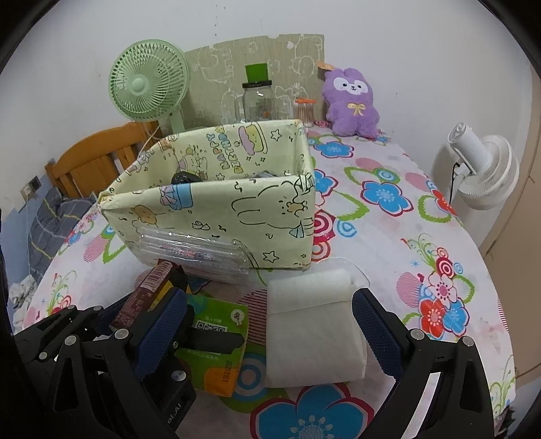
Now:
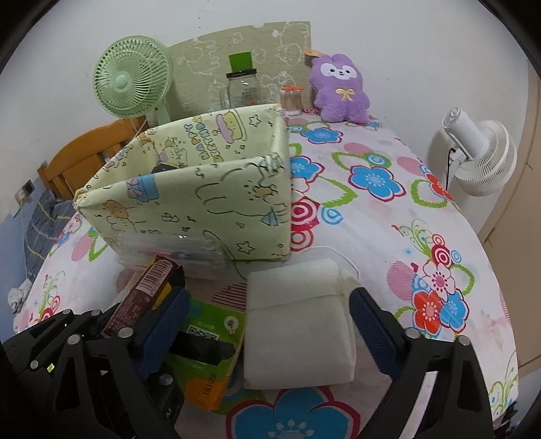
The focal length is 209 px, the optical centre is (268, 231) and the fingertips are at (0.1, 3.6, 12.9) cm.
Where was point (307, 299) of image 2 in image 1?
[323, 304]
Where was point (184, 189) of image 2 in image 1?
[219, 200]
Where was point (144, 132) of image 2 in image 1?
[165, 139]
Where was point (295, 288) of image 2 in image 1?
[312, 295]
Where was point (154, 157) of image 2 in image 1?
[174, 163]
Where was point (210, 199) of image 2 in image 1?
[245, 211]
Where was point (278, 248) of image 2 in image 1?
[301, 258]
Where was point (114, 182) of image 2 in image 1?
[142, 187]
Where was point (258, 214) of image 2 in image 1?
[287, 227]
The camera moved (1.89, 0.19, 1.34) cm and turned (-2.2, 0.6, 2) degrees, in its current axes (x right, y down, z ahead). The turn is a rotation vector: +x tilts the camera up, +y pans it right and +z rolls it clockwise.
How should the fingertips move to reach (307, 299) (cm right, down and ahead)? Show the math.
In image 1: (323, 304)
Lens distortion: too large to triangulate
Estimated depth ~ 13.0 cm
Right of the camera ~ 2.5 cm
Down from the camera ~ 4.4 cm
Offset = (right, down, depth) - fingertips = (2.5, 4.4, 13.0) - (0.1, 3.6, 12.9) = (2.4, 0.8, 0.1) cm
Is that point where the fingertips would close? maybe
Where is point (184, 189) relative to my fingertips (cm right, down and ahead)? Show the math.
In image 1: (219, 200)
Lens distortion: too large to triangulate
Estimated depth ~ 12.5 cm
Right of the camera ~ -5.5 cm
Down from the camera ~ -2.7 cm
Offset = (right, down, depth) - fingertips = (-5.5, -2.7, 12.5) - (0.1, 3.6, 12.9) = (-5.6, -6.3, -0.4) cm
Is that point where the fingertips would close? no
